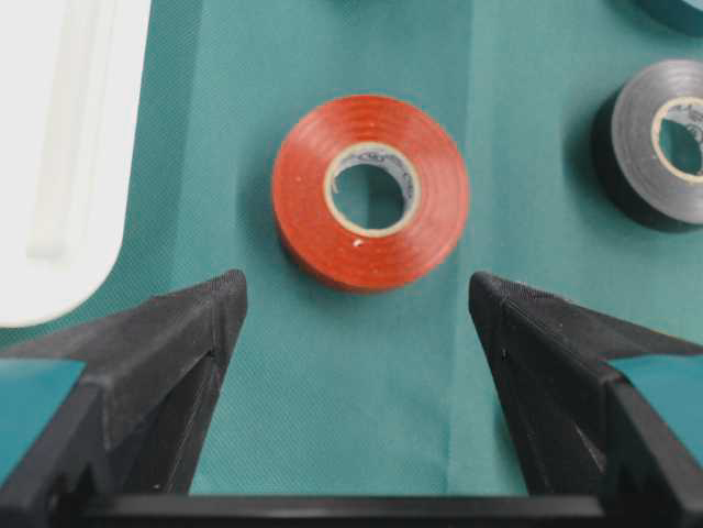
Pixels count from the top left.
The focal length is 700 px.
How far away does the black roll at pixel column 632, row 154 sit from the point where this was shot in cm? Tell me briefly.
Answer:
Roughly 28.0 centimeters.
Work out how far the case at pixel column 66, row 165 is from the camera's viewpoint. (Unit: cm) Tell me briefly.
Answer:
Roughly 26.1 centimeters from the viewpoint.
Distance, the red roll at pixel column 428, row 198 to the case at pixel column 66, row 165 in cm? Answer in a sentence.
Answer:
I get 13.6 centimeters.
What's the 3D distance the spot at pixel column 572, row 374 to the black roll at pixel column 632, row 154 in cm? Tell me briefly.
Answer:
Best guess: 20.3 centimeters.
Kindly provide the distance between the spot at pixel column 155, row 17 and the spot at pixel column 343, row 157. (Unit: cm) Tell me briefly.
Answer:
Straight line: 9.7 centimeters.
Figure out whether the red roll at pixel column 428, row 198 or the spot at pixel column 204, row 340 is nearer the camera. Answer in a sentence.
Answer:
The spot at pixel column 204, row 340 is nearer.
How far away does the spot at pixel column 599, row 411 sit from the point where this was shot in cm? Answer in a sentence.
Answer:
It's about 9.5 centimeters away.
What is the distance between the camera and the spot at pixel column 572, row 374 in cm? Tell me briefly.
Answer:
Approximately 10.4 centimeters.
